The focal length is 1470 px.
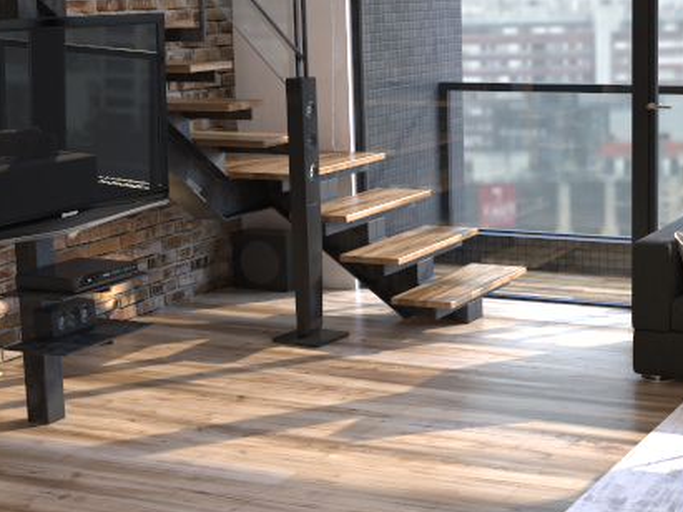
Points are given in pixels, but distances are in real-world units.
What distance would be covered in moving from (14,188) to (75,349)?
2.01 feet

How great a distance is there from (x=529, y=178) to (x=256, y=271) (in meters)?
1.59

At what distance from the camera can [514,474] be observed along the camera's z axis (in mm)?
4878

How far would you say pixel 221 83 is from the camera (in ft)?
26.1

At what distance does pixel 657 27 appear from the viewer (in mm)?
6926

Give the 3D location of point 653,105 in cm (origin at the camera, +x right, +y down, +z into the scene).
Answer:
(149, -72, 694)

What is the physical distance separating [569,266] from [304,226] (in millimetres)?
1475

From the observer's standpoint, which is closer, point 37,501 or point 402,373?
point 37,501

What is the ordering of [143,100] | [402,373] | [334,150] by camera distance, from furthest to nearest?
[334,150] > [402,373] > [143,100]

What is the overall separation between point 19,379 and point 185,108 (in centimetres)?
135

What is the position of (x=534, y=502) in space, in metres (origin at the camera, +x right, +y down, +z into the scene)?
(0.61, 0.78, 4.61)

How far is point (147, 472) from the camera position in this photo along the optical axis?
5.08 meters

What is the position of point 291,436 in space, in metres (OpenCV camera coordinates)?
(-0.18, 0.66, 5.41)

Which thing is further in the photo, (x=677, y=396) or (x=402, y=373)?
(x=402, y=373)

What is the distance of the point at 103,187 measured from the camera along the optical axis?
5.67 m

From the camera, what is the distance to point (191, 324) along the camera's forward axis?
724 cm

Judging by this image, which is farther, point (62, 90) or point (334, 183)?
point (334, 183)

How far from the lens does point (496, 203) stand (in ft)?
24.6

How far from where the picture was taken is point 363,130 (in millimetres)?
7791

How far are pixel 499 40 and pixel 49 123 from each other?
274cm

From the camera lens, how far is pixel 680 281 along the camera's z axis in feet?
19.3

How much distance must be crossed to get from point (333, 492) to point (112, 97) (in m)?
1.82

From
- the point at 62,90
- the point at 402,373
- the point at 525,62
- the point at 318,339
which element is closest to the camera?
the point at 62,90
